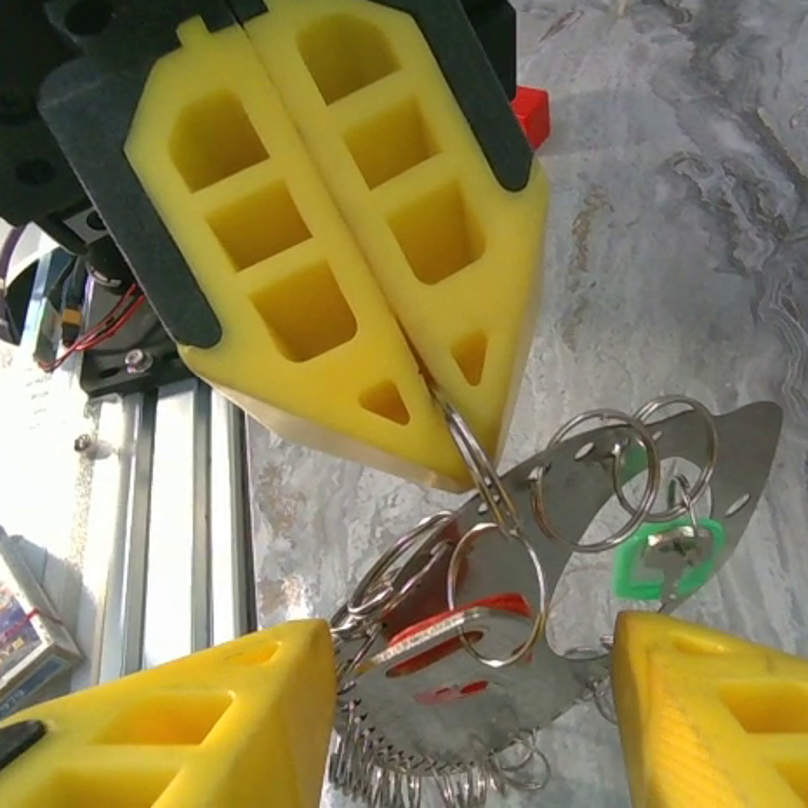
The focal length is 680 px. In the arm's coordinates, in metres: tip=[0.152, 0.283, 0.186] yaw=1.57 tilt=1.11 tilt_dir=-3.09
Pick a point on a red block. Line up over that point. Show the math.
Red block: at (530, 103)
Going straight down, the gripper lands at: (536, 805)
Gap right in the picture ~ 0.027 m
Gap up in the picture ~ 0.360 m
Picture right, in the arm's axes = (cos(yaw), sin(yaw)) = (cos(1.57), sin(1.57)) = (0.001, 1.000)
Picture up, in the arm's axes = (-sin(yaw), cos(yaw)) = (-1.000, 0.001)
Move = gap right * picture right + gap up * picture up = 0.027 * (0.001, 1.000) + 0.360 * (-1.000, 0.001) = (-0.360, 0.027) m
Goal = tip + move = (0.152, 0.283) + (-0.360, 0.027) = (-0.208, 0.310) m
Distance to move = sqrt((-0.360)**2 + 0.027**2) = 0.361 m
Lined up already (within 0.02 m)? 0.361 >= 0.02, so no
